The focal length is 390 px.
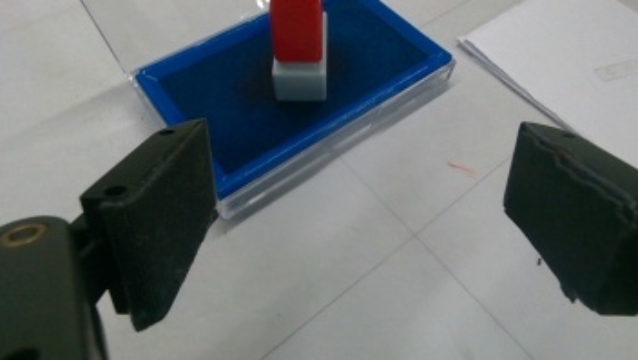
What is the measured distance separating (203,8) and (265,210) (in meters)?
0.145

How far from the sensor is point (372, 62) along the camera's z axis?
0.195 metres

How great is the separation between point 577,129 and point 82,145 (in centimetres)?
23.7

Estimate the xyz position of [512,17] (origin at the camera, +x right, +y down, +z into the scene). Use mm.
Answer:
(114, -97, 227)

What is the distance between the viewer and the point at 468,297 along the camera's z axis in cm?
14.9

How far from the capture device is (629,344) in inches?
5.50

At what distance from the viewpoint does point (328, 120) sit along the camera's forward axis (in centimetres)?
17.4

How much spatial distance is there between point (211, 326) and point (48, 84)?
0.157m

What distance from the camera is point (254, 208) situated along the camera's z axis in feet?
0.555

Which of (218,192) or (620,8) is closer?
(218,192)

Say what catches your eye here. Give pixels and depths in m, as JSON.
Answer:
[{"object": "stamp", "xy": [298, 40], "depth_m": 0.156}]

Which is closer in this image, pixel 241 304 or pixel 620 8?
pixel 241 304

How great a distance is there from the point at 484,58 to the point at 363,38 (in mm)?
68

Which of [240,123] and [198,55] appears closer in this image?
[240,123]

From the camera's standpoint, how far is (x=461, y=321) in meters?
0.144

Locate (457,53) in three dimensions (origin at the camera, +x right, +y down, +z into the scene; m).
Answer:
(0.078, -0.071, 0.218)

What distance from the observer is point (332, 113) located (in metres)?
0.178

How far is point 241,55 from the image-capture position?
0.649ft
